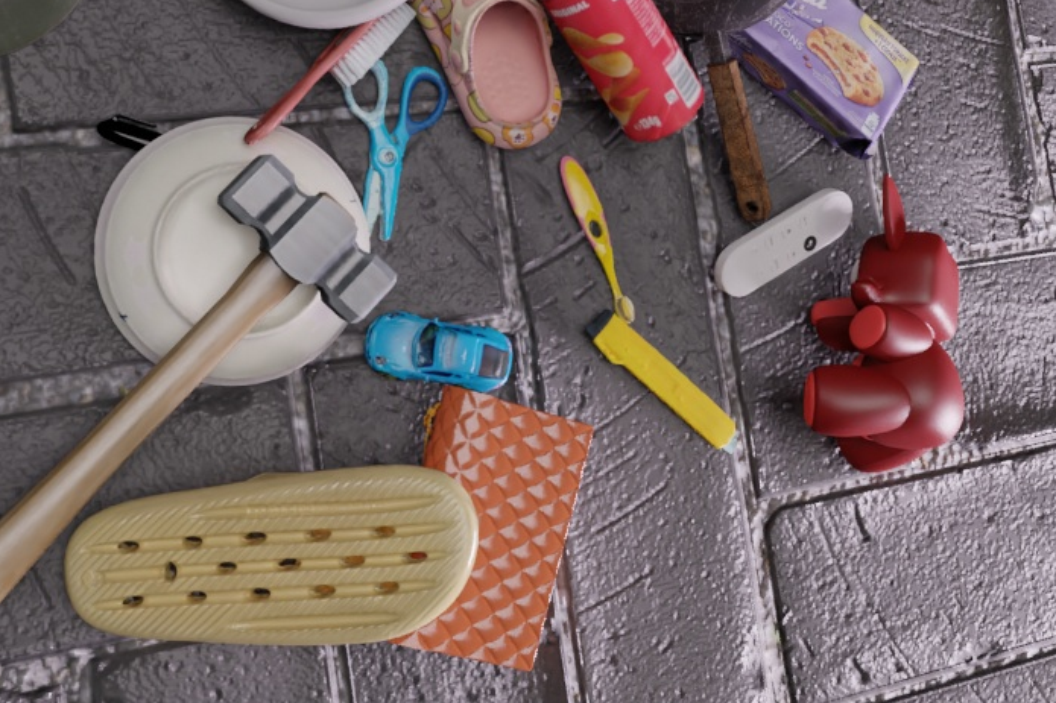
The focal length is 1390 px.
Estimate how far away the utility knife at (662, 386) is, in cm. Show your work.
Edges: (594, 319), (731, 445)
Real span across the line of sight ≈ 14.1 cm
Apparent span = √((731 - 594)² + (445 - 319)²) = 186 px
Depth = focal length × real span / apparent span = 1390 × 14.1 / 186 = 105.4 cm
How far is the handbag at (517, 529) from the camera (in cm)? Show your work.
Edges: (515, 403), (452, 656)
Real span across the line of sight ≈ 18.0 cm
Apparent span = √((515 - 452)² + (656 - 403)²) = 261 px
Depth = focal length × real span / apparent span = 1390 × 18.0 / 261 = 95.9 cm
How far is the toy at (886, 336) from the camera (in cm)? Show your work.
Edges: (884, 176), (884, 471)
Real span across the line of sight ≈ 22.8 cm
Apparent span = 471 - 176 = 295 px
Depth = focal length × real span / apparent span = 1390 × 22.8 / 295 = 107.4 cm
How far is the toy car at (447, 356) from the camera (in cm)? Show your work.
Edges: (364, 339), (512, 365)
Real span across the line of sight ≈ 10.6 cm
Apparent span = √((512 - 364)² + (365 - 339)²) = 150 px
Depth = focal length × real span / apparent span = 1390 × 10.6 / 150 = 98.2 cm
